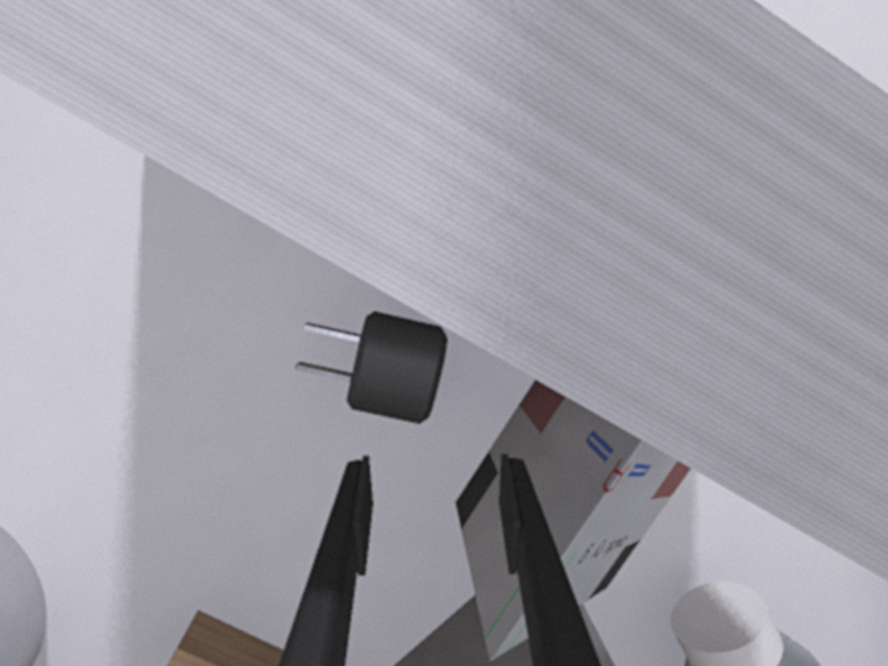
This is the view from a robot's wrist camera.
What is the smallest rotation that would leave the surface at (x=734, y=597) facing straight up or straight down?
90°
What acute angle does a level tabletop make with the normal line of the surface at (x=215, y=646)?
0°
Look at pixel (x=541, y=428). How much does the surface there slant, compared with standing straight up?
0°
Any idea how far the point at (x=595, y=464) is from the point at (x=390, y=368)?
6 cm
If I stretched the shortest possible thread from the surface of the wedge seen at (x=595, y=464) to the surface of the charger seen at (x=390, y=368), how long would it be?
3 cm
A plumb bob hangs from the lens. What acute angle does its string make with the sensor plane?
80°
